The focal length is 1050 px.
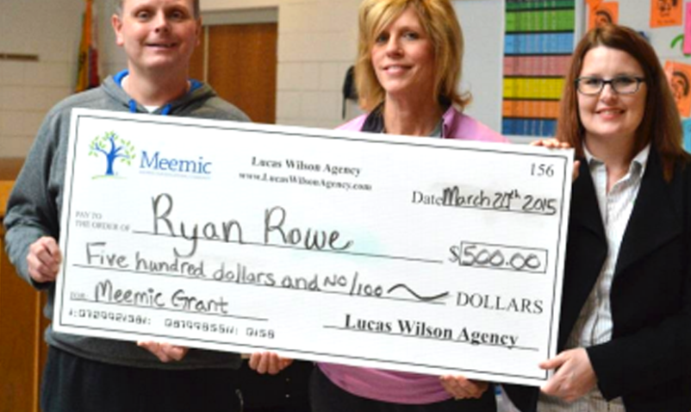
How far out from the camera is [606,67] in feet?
5.84

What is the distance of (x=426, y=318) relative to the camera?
1927 millimetres

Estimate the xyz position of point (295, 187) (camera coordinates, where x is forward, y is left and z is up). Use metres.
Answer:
(1.98, 0.09, 0.03)

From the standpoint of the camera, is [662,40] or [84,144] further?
[662,40]

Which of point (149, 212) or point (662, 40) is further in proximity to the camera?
point (662, 40)

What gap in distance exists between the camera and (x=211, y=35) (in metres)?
8.73

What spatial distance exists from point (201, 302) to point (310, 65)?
5.61 metres

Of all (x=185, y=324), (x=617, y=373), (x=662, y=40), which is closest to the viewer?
(x=617, y=373)

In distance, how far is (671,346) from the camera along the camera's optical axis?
5.62ft

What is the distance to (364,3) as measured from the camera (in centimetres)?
209

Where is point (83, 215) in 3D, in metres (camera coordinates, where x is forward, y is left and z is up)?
(2.05, 0.51, -0.02)

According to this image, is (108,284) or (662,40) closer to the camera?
(108,284)

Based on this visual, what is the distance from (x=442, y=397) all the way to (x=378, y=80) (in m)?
0.64

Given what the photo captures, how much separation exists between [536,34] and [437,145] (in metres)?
4.26

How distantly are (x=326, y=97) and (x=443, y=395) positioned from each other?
5523mm

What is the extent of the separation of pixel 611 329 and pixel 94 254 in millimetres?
991

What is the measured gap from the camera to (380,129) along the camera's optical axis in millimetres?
2119

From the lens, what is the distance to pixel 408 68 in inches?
79.5

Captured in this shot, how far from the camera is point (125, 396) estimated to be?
2039 mm

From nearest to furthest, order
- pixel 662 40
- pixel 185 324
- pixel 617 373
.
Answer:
pixel 617 373 < pixel 185 324 < pixel 662 40

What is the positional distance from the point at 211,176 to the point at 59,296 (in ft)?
1.26

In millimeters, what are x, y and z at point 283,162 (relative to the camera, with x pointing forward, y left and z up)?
(1986, 117, 82)

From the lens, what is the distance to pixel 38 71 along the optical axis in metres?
9.30
